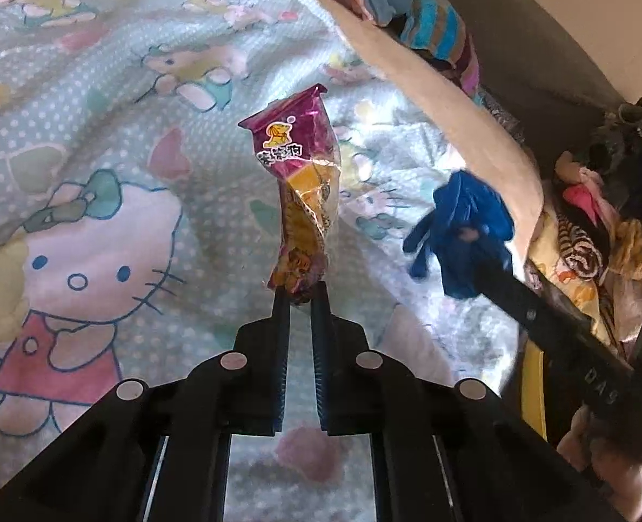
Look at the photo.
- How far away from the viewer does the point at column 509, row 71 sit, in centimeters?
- about 117.0 centimeters
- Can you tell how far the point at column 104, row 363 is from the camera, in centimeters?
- about 9.8 centimeters
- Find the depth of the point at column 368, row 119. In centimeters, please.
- about 29.5 centimeters
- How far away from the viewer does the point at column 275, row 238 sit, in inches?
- about 6.5 inches
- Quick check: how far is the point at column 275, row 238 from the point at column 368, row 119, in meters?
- about 0.192 meters
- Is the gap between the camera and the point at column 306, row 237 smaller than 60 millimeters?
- no
